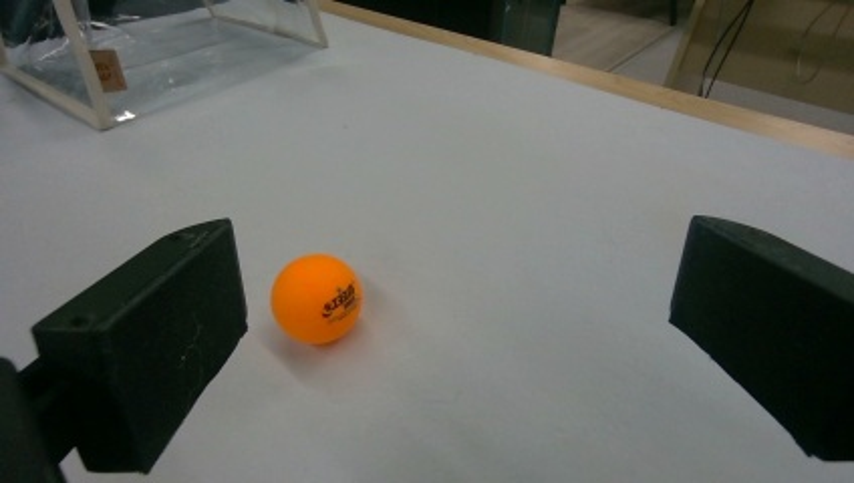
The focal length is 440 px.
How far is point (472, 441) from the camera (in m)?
0.170
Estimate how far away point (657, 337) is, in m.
0.202
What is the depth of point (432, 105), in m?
0.382
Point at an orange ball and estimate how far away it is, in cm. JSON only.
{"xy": [315, 300], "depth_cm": 18.2}
